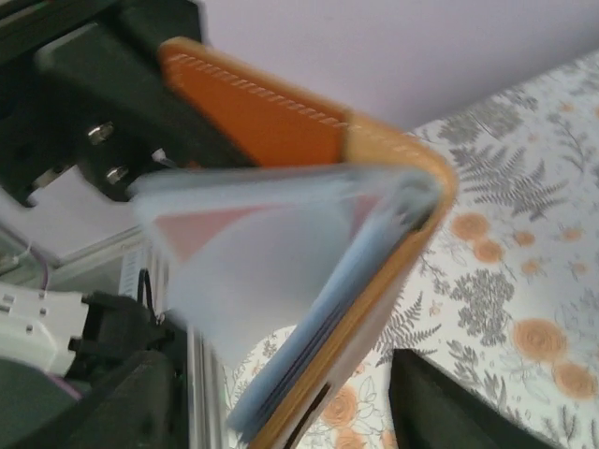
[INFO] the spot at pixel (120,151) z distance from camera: 5.5 inches.
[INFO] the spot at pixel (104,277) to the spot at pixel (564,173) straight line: 26.2 inches.
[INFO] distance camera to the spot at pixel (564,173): 19.0 inches.
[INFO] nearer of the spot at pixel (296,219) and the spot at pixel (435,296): The spot at pixel (296,219).
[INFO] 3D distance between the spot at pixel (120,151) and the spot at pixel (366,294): 4.1 inches.
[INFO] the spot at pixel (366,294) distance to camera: 3.4 inches.
